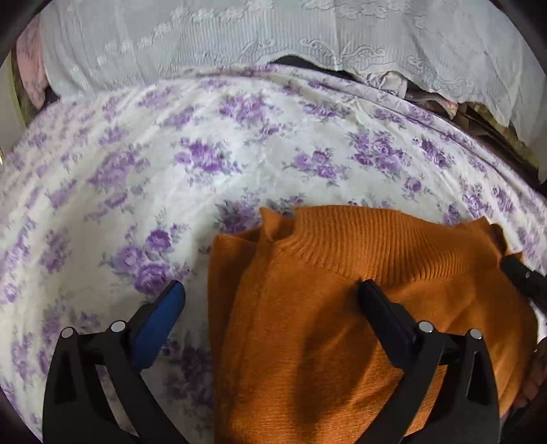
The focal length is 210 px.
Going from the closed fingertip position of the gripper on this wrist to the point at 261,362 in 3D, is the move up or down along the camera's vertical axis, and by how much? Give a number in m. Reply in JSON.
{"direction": "down", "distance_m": 0.021}

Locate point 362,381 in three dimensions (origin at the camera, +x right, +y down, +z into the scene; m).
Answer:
(0.041, 0.071, 0.068)

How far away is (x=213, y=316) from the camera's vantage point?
9.3cm

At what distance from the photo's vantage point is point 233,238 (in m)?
0.112

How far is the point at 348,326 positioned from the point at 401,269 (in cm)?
4.8

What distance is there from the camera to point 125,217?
120 mm

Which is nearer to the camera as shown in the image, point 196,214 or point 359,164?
point 196,214

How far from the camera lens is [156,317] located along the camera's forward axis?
0.076 meters

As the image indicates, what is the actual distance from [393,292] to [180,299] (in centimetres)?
11.6

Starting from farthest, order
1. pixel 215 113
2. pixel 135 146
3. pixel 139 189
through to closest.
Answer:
pixel 215 113 > pixel 135 146 > pixel 139 189

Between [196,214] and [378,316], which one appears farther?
[196,214]

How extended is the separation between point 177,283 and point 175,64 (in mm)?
497

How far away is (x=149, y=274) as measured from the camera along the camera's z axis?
10.4 cm

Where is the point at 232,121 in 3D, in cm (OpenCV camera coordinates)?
(-4.1, -10.8, 20.0)

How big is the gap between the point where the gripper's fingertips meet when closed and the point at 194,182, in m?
0.089

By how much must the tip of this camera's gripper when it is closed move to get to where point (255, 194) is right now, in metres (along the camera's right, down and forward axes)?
(-0.011, -0.058, 0.027)

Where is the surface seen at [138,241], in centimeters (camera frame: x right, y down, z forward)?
(-8.2, 1.1, 11.2)

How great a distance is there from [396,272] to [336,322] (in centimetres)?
4.9

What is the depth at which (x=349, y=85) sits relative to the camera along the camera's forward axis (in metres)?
0.247

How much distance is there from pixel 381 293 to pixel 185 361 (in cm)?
10.4

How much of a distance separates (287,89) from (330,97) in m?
0.063

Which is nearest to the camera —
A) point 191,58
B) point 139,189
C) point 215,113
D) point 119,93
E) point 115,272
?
point 115,272

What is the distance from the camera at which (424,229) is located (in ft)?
0.391

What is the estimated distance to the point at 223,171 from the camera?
6.43 inches

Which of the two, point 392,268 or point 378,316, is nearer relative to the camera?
point 378,316

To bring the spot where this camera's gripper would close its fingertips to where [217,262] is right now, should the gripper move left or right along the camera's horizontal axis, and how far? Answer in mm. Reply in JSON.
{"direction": "left", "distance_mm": 28}

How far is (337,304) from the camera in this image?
0.095 m
